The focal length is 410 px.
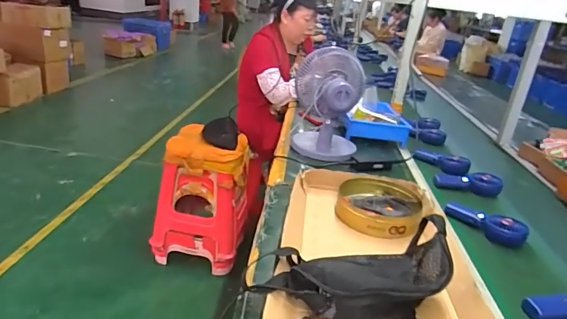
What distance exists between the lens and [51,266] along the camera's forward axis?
164.1cm

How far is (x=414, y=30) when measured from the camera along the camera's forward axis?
1.400 meters

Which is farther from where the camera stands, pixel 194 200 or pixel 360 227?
pixel 194 200

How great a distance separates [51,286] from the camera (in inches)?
61.69

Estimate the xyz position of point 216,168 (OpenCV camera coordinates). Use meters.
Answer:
(-0.261, 0.035, 1.596)

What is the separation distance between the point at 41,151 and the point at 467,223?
2.454m

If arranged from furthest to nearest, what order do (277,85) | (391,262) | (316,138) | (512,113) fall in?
(277,85)
(512,113)
(316,138)
(391,262)

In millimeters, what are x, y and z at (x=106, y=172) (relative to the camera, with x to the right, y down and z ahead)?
(-1033, 78, 2377)

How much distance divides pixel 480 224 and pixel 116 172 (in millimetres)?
2037

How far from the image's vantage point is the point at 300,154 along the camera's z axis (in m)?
1.214

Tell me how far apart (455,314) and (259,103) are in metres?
1.329

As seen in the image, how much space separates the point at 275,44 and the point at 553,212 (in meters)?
1.225

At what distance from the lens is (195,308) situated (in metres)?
1.557

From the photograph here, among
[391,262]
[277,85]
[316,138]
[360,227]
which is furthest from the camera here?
[277,85]

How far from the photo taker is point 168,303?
1.575 m

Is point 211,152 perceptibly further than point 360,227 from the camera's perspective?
Yes

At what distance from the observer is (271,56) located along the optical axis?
178.9cm

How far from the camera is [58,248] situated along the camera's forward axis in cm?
171.0

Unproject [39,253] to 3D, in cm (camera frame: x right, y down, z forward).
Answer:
(-100.9, 38.9, 168.5)

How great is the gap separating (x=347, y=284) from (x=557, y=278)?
50.1 cm

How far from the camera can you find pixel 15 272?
1579 millimetres

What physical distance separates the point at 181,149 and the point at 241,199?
0.377 meters

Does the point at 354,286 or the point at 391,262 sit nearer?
the point at 354,286
